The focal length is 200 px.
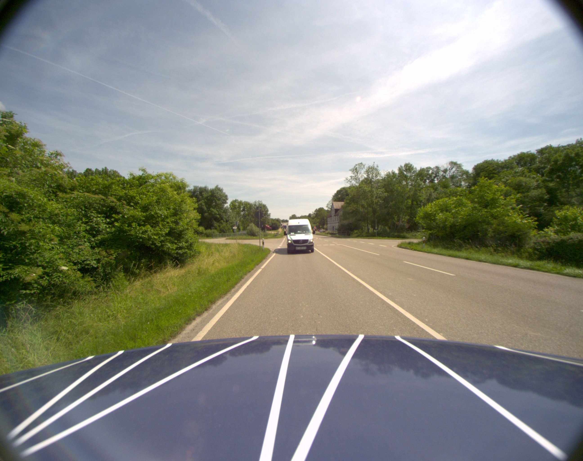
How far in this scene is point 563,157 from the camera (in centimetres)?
3679

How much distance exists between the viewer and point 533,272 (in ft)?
25.7

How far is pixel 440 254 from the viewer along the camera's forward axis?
42.7 ft

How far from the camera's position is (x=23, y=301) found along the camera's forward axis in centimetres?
369

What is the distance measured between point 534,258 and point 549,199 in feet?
146

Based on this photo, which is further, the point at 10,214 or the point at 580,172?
the point at 580,172

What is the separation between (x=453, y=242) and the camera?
16498 mm

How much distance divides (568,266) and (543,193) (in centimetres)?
4031

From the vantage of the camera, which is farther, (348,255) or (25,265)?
(348,255)

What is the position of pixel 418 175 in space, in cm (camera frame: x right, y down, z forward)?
(2411, -1092, 3914)

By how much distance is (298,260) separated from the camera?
11.8 meters

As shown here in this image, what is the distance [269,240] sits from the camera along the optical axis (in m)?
35.3

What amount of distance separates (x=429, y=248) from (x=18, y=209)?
62.3ft

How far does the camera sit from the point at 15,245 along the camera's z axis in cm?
385

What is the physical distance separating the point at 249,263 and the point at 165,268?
3932 millimetres

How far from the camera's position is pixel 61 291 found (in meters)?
5.10

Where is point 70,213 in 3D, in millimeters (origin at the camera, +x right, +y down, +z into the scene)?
(-5437, -481, 5022)

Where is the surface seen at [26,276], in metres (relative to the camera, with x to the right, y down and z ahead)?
(-4.82, 0.78, 3.70)

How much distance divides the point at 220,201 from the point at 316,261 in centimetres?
5045

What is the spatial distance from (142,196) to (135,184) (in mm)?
1250

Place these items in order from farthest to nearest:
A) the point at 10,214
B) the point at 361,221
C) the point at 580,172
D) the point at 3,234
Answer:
the point at 361,221, the point at 580,172, the point at 10,214, the point at 3,234

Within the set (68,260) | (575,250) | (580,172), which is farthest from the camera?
(580,172)

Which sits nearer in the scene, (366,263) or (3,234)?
(3,234)
